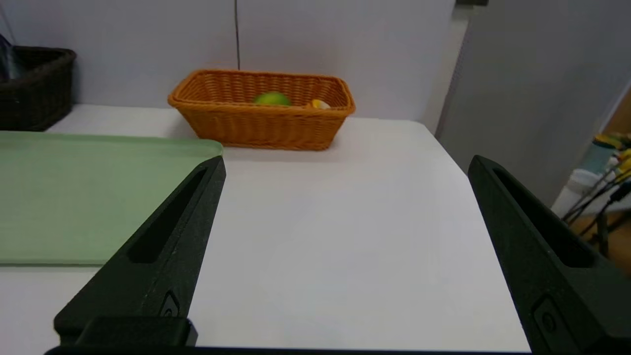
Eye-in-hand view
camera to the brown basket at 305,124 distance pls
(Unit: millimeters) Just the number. 502
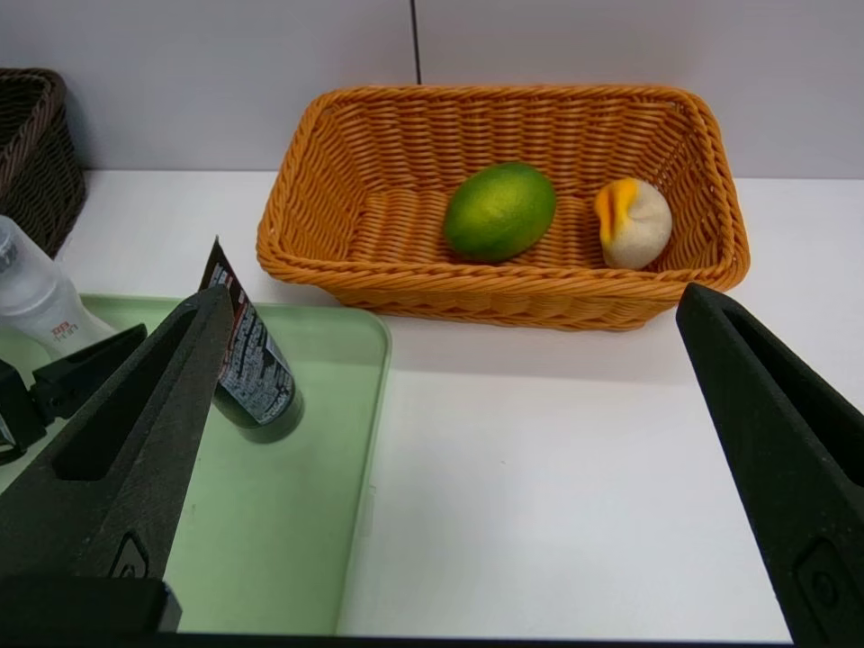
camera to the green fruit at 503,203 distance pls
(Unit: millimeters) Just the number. 396
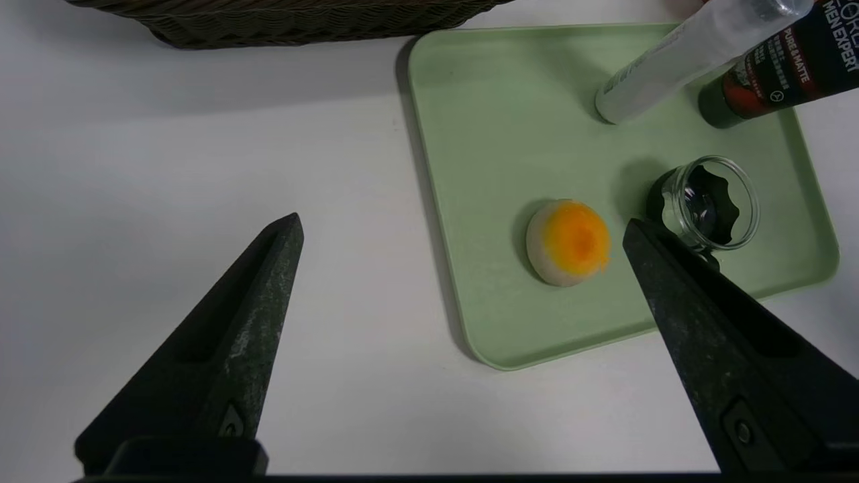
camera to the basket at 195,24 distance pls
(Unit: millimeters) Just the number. 263
